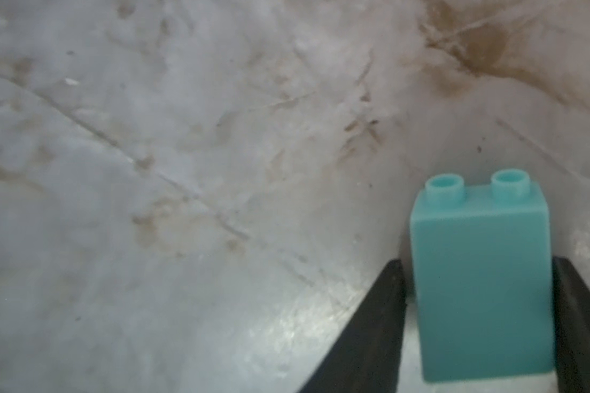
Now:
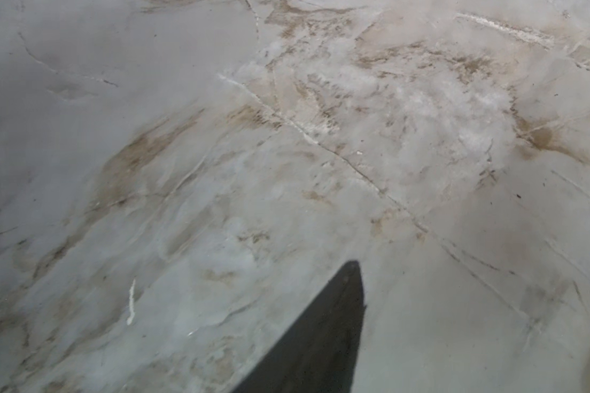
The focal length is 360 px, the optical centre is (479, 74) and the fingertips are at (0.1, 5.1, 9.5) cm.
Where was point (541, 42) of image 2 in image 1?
out of view
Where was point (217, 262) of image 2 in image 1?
out of view
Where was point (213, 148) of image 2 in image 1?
out of view
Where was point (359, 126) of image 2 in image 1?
[54, 16]
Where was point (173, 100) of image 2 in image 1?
out of view
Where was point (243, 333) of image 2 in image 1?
out of view
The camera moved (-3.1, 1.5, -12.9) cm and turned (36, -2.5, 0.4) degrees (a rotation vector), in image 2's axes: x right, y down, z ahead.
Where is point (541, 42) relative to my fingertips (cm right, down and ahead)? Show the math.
Match in image 1: out of view, so can't triangulate
Depth ≈ 23.9 cm
Right of the camera ≈ 4.1 cm
Down from the camera ≈ -1.9 cm
Offset = (right, down, depth) − fingertips = (4.1, -1.9, 23.9) − (0.1, 5.1, 9.5) = (4.0, -7.0, 14.4) cm
Is that point where the fingertips would close? no
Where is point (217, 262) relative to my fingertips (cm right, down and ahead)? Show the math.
Match in image 1: out of view, so can't triangulate
Depth ≈ 18.0 cm
Right of the camera ≈ -13.1 cm
Down from the camera ≈ 8.8 cm
Offset = (right, down, depth) − fingertips = (-13.1, 8.8, 18.0) − (0.1, 5.1, 9.5) = (-13.2, 3.7, 8.5) cm
Is that point where the fingertips would close? no
